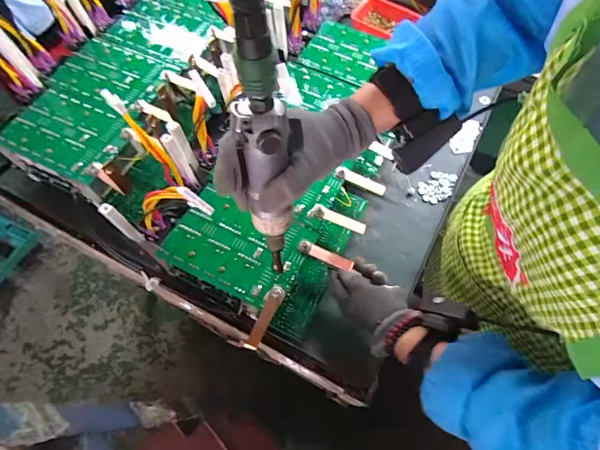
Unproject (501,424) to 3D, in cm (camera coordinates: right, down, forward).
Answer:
(17.9, 17.6, 31.1)

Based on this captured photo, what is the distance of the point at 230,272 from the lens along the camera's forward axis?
493mm

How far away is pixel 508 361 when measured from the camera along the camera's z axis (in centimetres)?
35.2

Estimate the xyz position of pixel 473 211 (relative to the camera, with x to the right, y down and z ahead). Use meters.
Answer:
(0.229, -0.019, 0.463)

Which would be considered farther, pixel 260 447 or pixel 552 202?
pixel 260 447

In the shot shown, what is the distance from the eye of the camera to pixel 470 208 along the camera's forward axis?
0.466 metres

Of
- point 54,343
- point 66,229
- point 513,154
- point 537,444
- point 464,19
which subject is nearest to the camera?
point 513,154

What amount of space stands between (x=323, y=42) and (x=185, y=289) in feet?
1.596

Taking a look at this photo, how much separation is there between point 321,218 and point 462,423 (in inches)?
11.55

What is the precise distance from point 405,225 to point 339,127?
369 millimetres

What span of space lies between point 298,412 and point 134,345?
23.19 inches

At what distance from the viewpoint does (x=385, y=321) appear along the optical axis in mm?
450

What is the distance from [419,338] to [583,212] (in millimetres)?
276

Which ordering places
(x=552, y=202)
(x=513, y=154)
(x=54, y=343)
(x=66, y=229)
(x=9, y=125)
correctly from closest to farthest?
1. (x=552, y=202)
2. (x=513, y=154)
3. (x=9, y=125)
4. (x=66, y=229)
5. (x=54, y=343)

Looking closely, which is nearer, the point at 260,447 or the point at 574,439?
the point at 574,439

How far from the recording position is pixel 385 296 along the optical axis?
49.4 cm

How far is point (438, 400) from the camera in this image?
1.178 feet

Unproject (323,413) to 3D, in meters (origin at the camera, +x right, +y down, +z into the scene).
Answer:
(0.086, 0.637, 1.263)

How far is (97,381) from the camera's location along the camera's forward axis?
1.277 metres

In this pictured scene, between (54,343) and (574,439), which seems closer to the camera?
(574,439)

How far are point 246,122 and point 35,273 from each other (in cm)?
148.7

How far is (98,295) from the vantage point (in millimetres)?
1443

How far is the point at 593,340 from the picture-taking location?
21.3 cm
